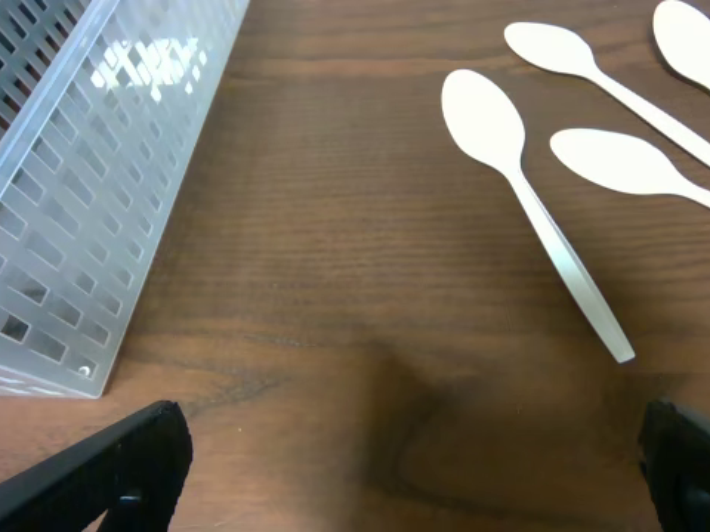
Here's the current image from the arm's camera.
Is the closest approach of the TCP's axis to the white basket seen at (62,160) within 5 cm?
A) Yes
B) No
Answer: B) No
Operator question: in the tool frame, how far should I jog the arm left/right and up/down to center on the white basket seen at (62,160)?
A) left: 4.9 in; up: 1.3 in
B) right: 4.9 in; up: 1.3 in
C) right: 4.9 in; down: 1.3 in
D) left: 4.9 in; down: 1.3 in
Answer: A) left: 4.9 in; up: 1.3 in
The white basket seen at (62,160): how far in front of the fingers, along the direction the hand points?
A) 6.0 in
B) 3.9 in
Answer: B) 3.9 in
